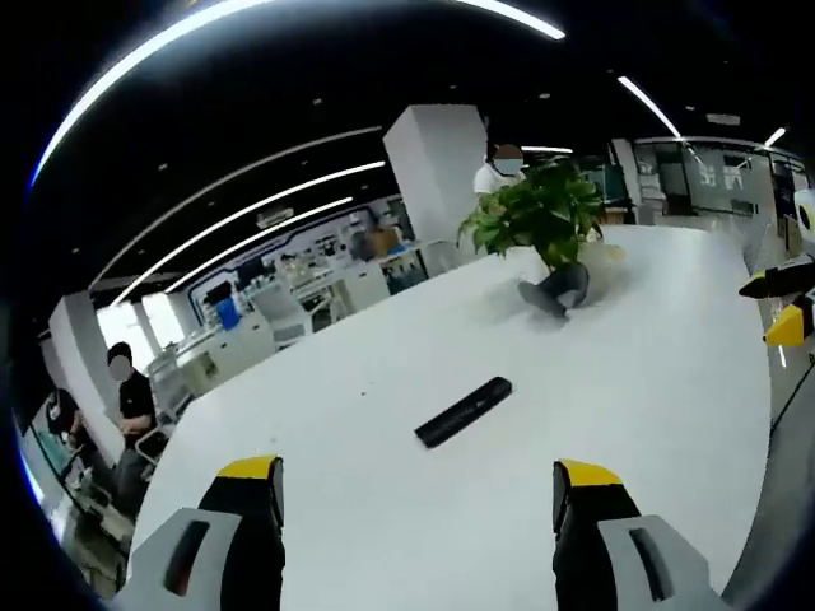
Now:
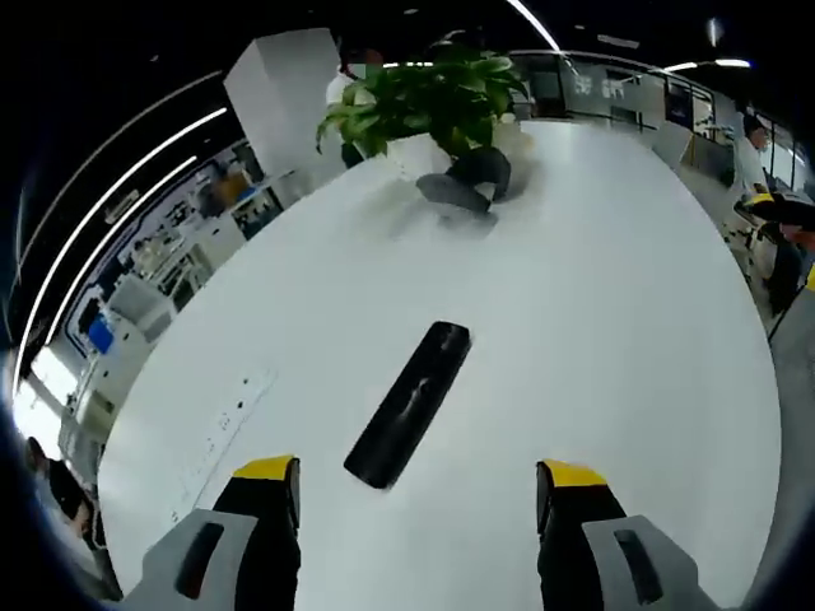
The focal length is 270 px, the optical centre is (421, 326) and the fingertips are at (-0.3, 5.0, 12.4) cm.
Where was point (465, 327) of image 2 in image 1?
[511, 383]
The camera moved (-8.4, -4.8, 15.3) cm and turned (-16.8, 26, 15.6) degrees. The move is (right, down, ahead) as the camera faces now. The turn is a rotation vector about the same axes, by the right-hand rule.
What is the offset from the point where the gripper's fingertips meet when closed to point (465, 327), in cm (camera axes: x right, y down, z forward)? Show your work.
Match in image 1: (511, 383)
Lens distortion: too large to triangulate
Estimated depth ≈ 24.2 cm
Right of the camera = (x − centre x) × depth ÷ focal length = (465 − 421) × 24.2 ÷ 270 = 3.9 cm
Down from the camera = (y − centre y) × depth ÷ focal length = (327 − 326) × 24.2 ÷ 270 = 0.1 cm
Offset = (right, down, depth) − fingertips = (3.9, 0.1, 24.2) − (-0.3, 5.0, 12.4) = (4.2, -4.9, 11.8) cm
Would the fingertips close on that exact spot? no
